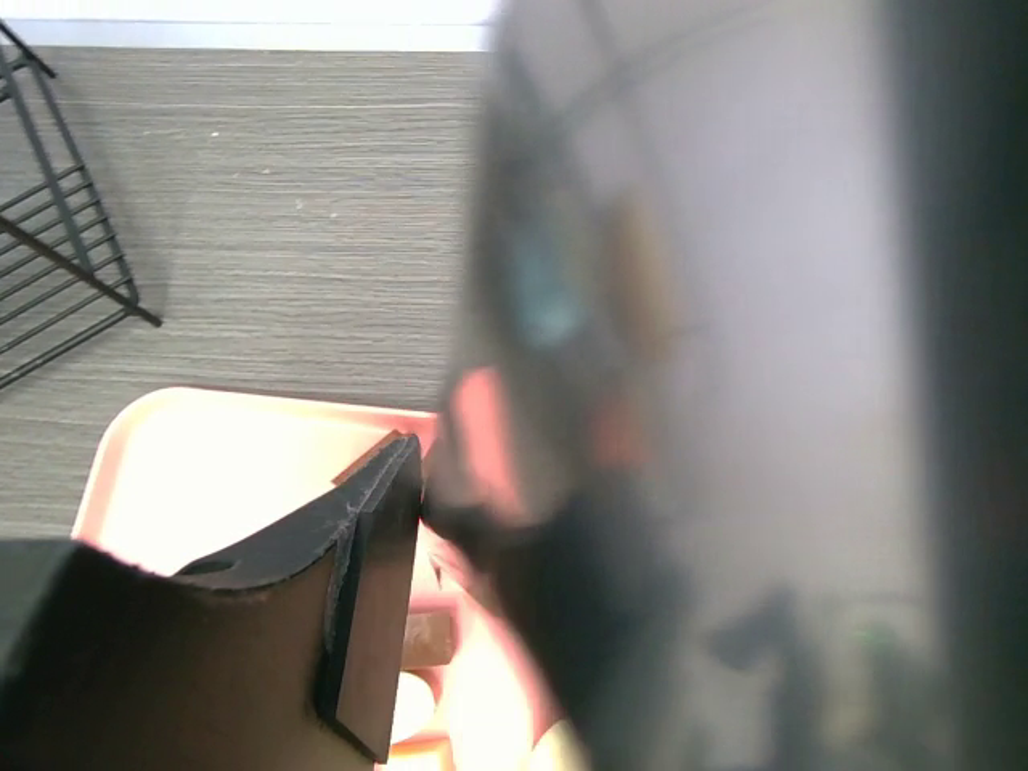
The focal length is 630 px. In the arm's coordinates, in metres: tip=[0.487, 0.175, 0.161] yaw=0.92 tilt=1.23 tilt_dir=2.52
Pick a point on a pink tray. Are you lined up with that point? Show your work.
Pink tray: at (187, 456)
Spot straight below the gripper: (538, 533)
Gap right in the image ≈ -0.168 m
Gap up in the image ≈ 0.037 m
Image right, in the arm's axes = (cos(yaw), sin(yaw)) = (cos(0.92), sin(0.92)) = (0.606, 0.796)
Image up, in the arm's axes = (-sin(yaw), cos(yaw)) = (-0.796, 0.606)
Move = gap right · image right + gap up · image up = -0.168 · (0.606, 0.796) + 0.037 · (-0.796, 0.606) = (-0.131, -0.111) m
New position = tip + move = (0.487, 0.175) + (-0.131, -0.111) = (0.356, 0.064) m
Distance to move = √((-0.131)² + (-0.111)²) = 0.172 m
Lined up (within 0.02 m)? 0.172 ≥ 0.02, so no
